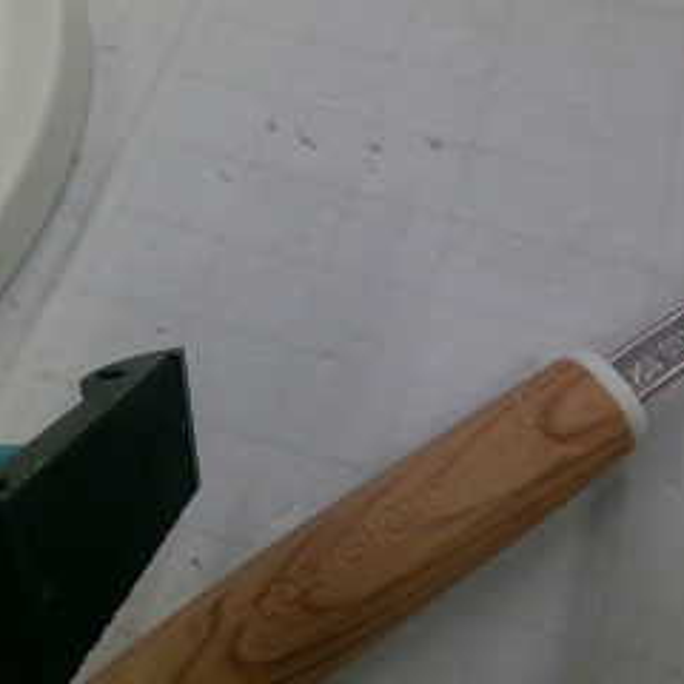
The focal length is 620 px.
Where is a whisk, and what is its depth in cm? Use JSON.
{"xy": [374, 557], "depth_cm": 9.8}
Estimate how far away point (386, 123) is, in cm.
14.9
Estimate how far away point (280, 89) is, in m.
0.15
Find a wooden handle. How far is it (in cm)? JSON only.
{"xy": [286, 619], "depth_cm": 9.5}
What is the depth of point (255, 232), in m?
0.14
